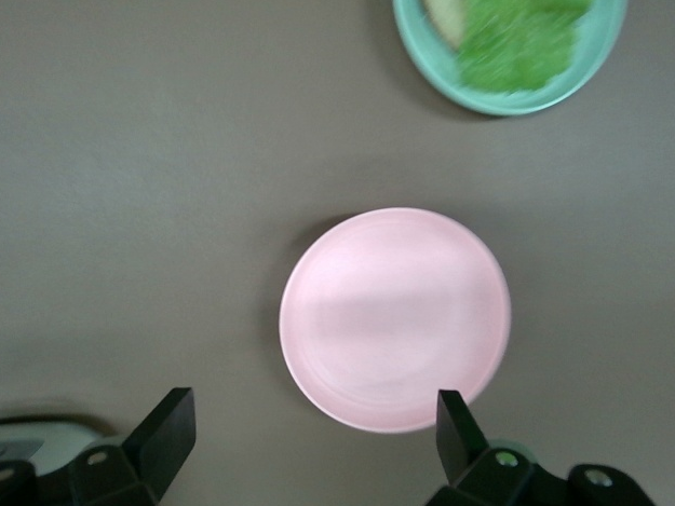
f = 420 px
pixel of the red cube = Not in frame.
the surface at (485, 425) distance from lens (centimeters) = 40.7
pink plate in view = Yes.
